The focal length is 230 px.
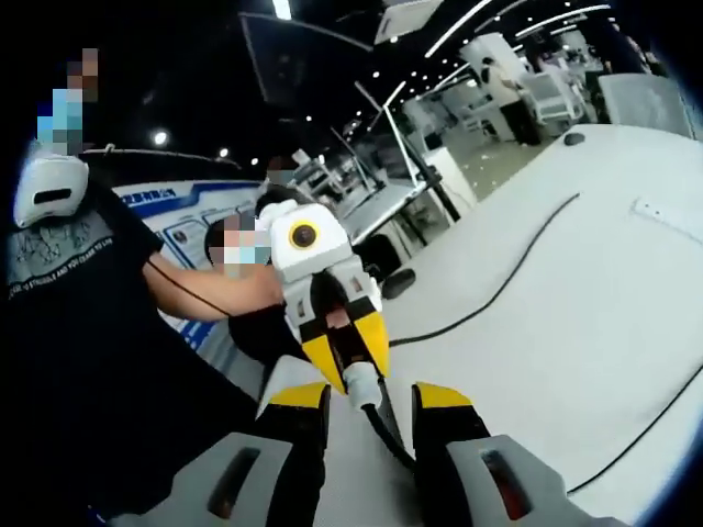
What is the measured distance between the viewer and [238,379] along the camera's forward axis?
132.0 centimetres

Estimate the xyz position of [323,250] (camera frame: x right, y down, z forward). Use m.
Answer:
(-0.035, -0.020, 0.205)

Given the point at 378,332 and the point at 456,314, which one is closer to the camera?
the point at 378,332

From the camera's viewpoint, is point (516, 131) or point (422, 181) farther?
point (516, 131)

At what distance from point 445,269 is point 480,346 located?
238mm

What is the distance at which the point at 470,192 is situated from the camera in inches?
74.06

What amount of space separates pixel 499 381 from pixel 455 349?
3.92 inches

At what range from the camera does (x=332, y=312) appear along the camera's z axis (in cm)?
22.8

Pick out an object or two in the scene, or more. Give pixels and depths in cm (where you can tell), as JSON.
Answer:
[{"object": "black cable", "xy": [387, 432]}, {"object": "gland", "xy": [361, 380], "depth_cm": 14.0}]

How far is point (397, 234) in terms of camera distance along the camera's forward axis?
1787mm

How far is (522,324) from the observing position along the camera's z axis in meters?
0.27

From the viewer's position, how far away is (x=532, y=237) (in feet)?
1.23

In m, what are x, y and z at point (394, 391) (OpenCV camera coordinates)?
(0.053, 0.195, 0.345)

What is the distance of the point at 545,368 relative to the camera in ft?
0.66

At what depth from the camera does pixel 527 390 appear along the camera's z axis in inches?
7.86

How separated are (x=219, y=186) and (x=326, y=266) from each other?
3.23m

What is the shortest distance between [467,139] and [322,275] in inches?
192.11

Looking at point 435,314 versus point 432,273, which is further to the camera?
point 432,273
